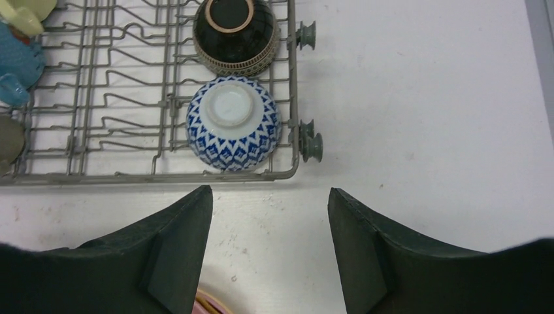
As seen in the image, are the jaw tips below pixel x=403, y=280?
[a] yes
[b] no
[b] no
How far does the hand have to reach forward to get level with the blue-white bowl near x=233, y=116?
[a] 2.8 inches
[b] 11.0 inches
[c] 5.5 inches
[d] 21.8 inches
[c] 5.5 inches
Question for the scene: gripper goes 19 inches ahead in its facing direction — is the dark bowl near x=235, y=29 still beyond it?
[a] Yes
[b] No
[b] No
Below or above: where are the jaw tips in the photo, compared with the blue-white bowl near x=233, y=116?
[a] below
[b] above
[a] below
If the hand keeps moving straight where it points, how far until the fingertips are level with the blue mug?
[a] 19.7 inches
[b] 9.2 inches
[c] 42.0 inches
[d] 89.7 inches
[b] 9.2 inches
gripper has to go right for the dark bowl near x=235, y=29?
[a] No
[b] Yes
[a] No
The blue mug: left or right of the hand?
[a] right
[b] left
[b] left
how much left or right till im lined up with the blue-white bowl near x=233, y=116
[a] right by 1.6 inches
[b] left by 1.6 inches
[b] left by 1.6 inches
